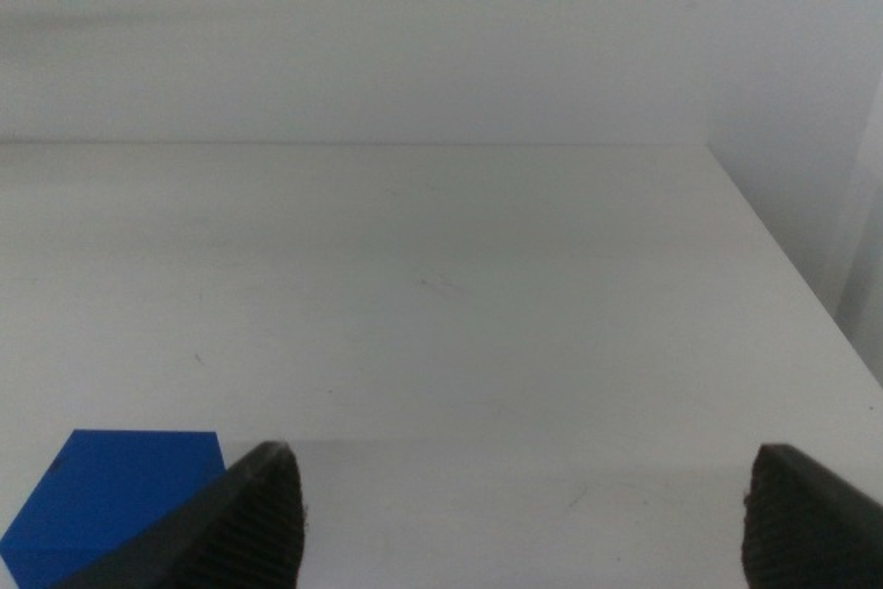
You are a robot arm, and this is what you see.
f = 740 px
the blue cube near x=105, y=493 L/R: Left
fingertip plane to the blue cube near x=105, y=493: 10 cm
